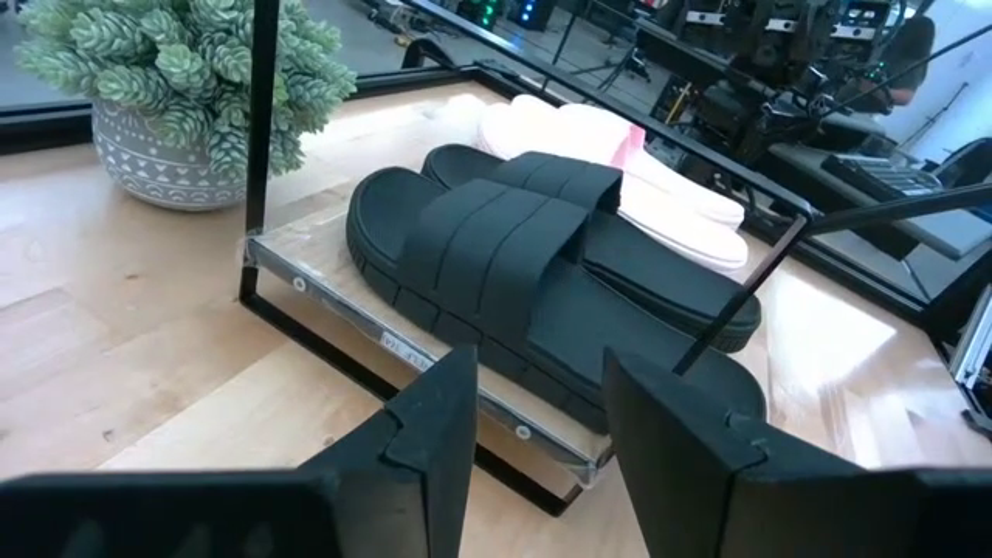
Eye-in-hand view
[request] Does the TCP fall short of the black slides at <527, 250> after 5 centimeters along its heading? True or false?
[reply] true
[request] Is the black slides at <527, 250> on the gripper's line, within 2 centimeters? True or false?
[reply] true
